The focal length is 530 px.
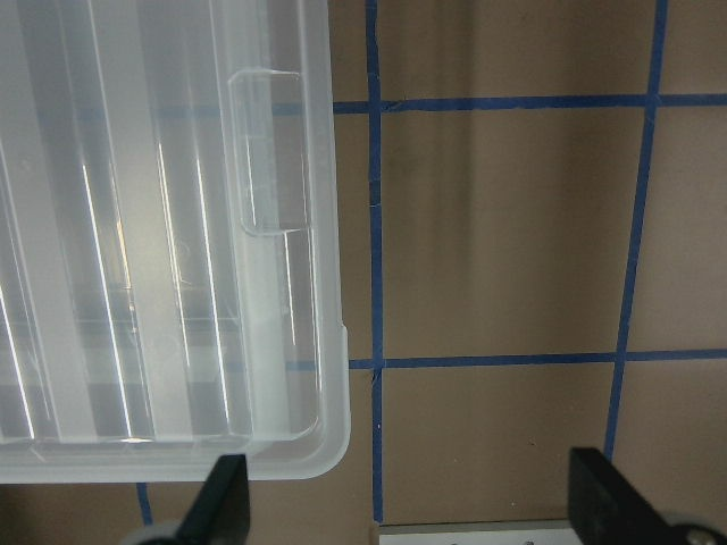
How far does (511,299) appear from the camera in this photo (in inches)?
19.74

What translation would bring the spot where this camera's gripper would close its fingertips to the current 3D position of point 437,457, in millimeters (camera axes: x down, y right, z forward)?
(134, 63, 389)

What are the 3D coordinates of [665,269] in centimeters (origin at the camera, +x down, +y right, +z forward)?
(-0.3, 28.1, 49.5)

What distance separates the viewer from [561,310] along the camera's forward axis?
1.657 feet

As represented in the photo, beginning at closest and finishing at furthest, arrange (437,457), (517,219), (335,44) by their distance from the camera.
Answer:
1. (335,44)
2. (517,219)
3. (437,457)

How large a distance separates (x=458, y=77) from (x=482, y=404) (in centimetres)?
31.3

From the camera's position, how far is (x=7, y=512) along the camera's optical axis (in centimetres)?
56.1

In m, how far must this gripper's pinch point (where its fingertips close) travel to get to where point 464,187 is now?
0.347

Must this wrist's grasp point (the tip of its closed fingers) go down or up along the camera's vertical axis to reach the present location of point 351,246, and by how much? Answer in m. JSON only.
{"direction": "up", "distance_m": 0.081}

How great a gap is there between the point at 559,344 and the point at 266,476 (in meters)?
0.315

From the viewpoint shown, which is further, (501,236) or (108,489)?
(108,489)

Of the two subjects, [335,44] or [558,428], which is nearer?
[335,44]

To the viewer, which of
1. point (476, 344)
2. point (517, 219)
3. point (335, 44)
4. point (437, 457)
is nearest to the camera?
point (335, 44)

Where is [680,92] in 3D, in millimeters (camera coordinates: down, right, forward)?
(-155, 270, 451)

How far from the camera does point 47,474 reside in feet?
1.080

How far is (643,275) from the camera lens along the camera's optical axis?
49.7 cm

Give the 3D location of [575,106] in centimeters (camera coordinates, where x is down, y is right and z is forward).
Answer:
(-14.3, 18.0, 45.3)

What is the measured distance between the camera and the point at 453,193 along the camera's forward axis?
0.472 meters

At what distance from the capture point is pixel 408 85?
44.6 centimetres

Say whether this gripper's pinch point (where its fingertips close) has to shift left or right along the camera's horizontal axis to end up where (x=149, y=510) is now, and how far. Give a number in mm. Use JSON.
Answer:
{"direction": "left", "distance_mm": 243}

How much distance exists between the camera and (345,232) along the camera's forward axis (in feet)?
1.575

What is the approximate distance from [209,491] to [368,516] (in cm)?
49.3

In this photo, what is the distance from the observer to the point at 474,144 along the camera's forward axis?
0.461 metres

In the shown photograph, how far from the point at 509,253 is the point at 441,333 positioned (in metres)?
0.099

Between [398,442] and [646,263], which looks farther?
[398,442]

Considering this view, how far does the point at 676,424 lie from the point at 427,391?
0.262m

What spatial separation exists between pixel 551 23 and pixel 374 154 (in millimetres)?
180
